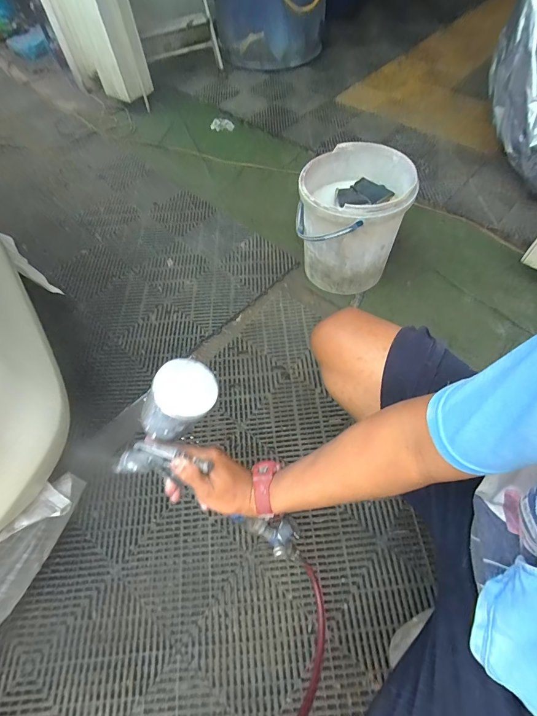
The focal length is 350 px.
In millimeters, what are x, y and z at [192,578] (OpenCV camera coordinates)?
(-158, 459, 720)

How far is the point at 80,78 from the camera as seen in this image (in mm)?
1734

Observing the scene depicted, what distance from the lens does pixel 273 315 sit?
1.04 m

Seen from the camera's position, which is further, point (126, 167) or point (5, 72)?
point (5, 72)

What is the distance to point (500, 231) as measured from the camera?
1.11 m

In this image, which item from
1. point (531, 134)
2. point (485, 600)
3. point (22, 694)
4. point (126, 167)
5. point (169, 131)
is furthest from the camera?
point (169, 131)

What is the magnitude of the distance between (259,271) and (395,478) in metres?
0.86

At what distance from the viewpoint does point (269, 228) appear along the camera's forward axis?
1.27 m

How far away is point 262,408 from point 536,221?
1.02 m

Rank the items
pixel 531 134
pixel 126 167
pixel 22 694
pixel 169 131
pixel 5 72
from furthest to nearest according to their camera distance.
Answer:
pixel 5 72 → pixel 169 131 → pixel 126 167 → pixel 531 134 → pixel 22 694

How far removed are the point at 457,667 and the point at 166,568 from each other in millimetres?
562

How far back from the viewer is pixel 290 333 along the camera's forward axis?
1006 millimetres

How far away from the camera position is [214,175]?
4.644 feet

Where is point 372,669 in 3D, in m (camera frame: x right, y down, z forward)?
(0.187, 0.563, 0.625)

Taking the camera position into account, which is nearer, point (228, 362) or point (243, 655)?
point (243, 655)

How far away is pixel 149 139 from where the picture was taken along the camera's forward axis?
1.71m

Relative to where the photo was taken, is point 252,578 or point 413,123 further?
point 413,123

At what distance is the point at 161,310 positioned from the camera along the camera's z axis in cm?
108.0

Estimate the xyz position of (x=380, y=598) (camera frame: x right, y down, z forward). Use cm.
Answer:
(21.7, 46.9, 67.5)

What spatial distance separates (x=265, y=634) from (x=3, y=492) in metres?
0.54

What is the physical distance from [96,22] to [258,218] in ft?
3.37

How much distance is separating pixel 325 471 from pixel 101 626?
0.64 metres

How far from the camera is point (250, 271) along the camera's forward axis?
112.3cm
